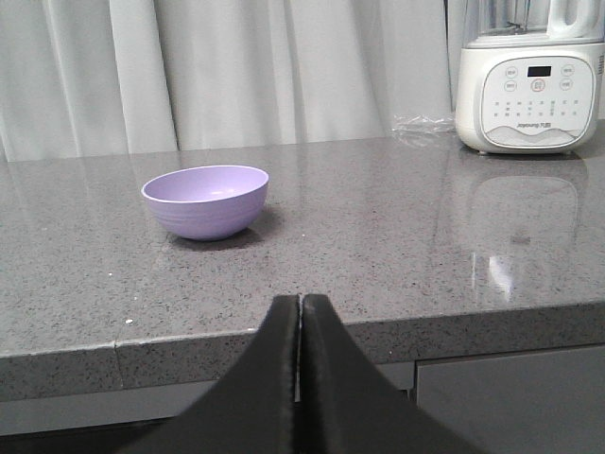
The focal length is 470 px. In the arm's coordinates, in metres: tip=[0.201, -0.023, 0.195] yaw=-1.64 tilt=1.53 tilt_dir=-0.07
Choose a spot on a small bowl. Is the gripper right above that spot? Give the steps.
Small bowl: at (211, 202)
Where the gripper would land: below the image
Gap right in the image ≈ -0.083 m
Gap up in the image ≈ 0.314 m
Image right, in the arm's axes = (cos(yaw), sin(yaw)) = (cos(-1.64), sin(-1.64)) = (-0.069, -0.998)
Image up, in the arm's axes = (-sin(yaw), cos(yaw)) = (0.998, -0.069)
Move = gap right · image right + gap up · image up = -0.083 · (-0.069, -0.998) + 0.314 · (0.998, -0.069) = (0.319, 0.061) m
Goal = tip + move = (0.201, -0.023) + (0.319, 0.061) = (0.520, 0.038) m
Distance to move = √(0.319² + 0.061²) = 0.325 m
Lined up (within 0.02 m)? 0.325 ≥ 0.02, so no
